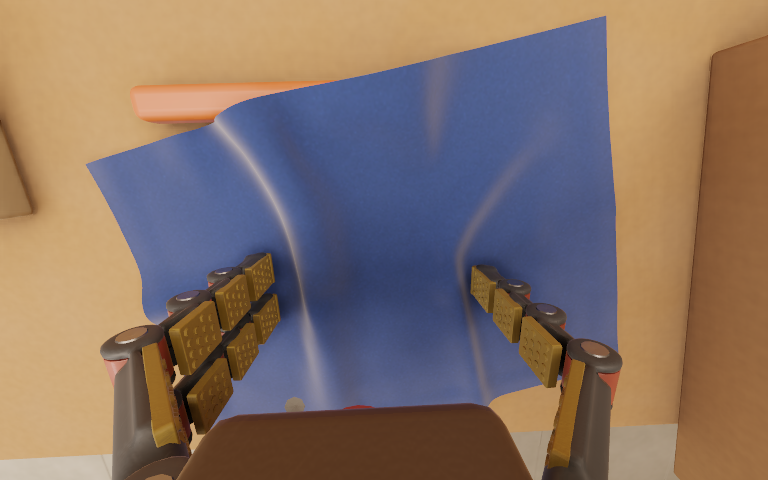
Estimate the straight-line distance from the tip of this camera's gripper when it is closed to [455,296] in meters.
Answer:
0.049

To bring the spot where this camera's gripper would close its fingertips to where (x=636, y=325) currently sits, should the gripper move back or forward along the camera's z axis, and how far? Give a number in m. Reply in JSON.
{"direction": "forward", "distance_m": 0.022}

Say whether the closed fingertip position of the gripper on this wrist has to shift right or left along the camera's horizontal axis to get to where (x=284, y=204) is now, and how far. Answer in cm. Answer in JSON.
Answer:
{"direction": "left", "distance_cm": 4.3}

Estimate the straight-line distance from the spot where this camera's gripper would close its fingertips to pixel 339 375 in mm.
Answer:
64

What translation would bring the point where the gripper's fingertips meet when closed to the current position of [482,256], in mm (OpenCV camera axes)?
(65, -18, 4)

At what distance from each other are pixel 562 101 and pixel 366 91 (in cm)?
10.5

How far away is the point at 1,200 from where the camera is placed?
141mm

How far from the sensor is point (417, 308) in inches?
7.03

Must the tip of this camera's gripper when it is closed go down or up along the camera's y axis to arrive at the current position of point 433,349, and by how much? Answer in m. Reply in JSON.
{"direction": "down", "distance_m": 0.045}

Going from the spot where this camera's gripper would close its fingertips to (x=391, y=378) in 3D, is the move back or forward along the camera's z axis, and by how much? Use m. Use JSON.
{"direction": "forward", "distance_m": 0.025}

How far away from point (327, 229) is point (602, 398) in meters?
0.126

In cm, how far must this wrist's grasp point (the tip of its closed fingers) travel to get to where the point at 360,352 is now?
5.0

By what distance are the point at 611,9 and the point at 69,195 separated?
0.979ft

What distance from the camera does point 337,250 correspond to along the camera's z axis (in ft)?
0.517

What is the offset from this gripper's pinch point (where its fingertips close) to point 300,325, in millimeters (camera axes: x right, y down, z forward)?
(-47, 26, 11)

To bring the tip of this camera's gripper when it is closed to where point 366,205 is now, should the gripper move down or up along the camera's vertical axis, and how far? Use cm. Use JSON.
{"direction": "up", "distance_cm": 4.7}

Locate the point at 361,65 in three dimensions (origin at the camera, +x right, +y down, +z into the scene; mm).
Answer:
(-11, -88, 142)

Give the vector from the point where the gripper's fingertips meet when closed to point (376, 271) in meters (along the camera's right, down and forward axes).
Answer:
(0.001, -0.009, 0.005)

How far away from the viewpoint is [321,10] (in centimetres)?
13.5

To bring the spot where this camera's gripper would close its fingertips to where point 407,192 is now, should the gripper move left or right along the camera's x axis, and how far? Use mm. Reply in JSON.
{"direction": "right", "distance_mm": 19}
